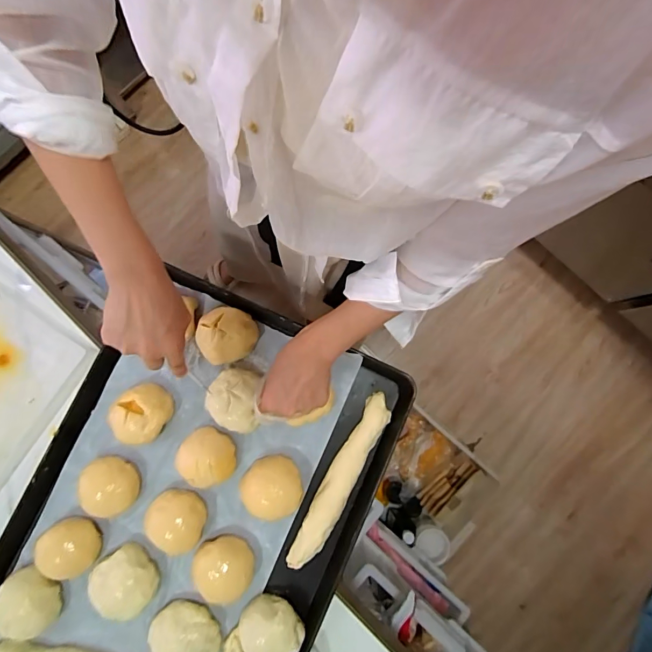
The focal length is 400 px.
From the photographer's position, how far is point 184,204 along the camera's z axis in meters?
1.393

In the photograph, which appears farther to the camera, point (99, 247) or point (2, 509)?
point (2, 509)

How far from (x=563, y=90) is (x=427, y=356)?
122.8cm

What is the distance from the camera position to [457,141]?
18.2 cm

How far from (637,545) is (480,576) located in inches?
21.24

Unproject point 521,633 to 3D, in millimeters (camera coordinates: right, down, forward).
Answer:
(602, 944, 1266)

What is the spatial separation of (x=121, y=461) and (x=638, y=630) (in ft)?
5.524

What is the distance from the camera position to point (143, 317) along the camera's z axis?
1.232 feet

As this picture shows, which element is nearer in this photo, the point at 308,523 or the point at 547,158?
the point at 547,158

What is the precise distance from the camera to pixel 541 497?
52.01 inches

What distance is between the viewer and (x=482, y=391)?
4.472ft

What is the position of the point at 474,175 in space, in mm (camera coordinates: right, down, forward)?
(77, -78, 204)

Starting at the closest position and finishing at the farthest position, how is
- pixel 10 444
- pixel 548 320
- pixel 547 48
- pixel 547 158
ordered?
pixel 547 48 < pixel 547 158 < pixel 10 444 < pixel 548 320

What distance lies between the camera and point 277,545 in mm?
528

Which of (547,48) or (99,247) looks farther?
(99,247)

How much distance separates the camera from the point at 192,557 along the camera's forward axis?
535 millimetres

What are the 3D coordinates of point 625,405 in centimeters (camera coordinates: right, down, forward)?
(99.3, 26.3, 133.8)

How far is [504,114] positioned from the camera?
0.169 m

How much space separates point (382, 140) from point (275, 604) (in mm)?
533

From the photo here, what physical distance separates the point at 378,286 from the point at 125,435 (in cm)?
36.4

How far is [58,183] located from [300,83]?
246mm

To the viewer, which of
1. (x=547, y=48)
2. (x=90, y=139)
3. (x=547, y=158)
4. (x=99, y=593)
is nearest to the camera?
(x=547, y=48)

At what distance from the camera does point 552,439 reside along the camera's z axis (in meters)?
1.341
